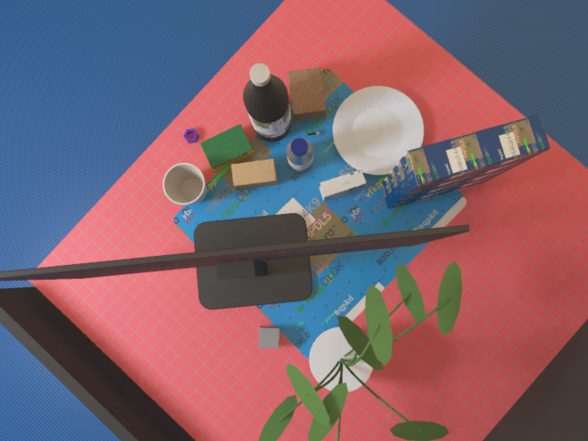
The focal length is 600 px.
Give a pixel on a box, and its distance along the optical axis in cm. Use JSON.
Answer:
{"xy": [254, 174], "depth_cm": 112.0}

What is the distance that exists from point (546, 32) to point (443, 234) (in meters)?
1.504

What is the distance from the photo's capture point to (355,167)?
3.797 ft

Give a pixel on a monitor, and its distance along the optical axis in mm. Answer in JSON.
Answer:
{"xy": [240, 233], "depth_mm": 1159}

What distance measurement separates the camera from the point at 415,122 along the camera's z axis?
1165 mm

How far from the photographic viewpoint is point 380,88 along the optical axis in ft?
3.838

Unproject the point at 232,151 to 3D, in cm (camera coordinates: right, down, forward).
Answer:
(-11.7, -13.1, 114.3)

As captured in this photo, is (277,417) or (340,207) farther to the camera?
(340,207)

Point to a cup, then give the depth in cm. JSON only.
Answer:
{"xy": [184, 184], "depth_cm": 117.7}

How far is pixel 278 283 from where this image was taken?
3.770 feet

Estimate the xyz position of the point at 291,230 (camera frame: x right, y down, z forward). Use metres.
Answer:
(-0.004, 0.020, 1.157)

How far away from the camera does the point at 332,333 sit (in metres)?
1.048

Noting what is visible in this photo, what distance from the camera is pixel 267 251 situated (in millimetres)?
694

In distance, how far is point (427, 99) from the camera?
1.182 metres

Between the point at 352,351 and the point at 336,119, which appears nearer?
the point at 352,351

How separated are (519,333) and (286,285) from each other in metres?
0.449

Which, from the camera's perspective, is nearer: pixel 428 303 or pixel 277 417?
pixel 277 417

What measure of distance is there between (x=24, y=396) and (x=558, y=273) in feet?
5.176

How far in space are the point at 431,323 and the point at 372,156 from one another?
0.339m

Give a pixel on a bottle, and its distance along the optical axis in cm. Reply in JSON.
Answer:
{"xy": [300, 155], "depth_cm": 104.6}

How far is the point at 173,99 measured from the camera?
6.315 feet
